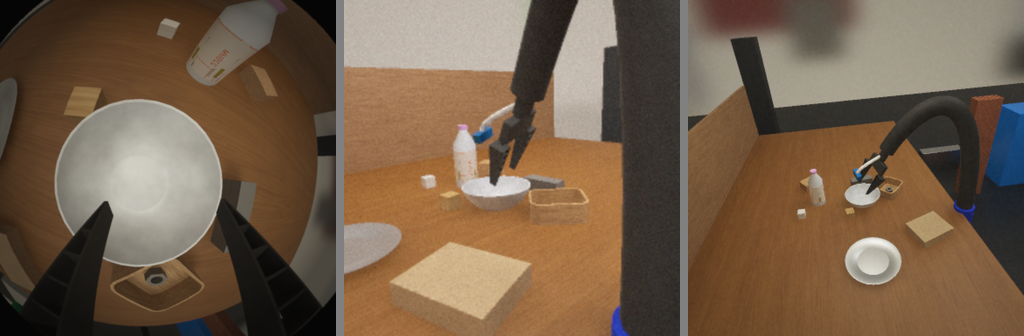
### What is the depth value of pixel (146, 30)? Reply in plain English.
Roughly 15.6 cm from the viewpoint.

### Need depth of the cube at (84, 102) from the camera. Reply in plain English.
10.8 cm.

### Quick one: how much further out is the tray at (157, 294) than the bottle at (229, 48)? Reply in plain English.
Around 7.0 cm, I think.

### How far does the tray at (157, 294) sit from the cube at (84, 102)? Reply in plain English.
Estimated: 33.2 cm.

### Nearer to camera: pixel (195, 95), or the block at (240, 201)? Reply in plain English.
the block at (240, 201)

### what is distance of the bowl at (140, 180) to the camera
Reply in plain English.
16.0 cm.

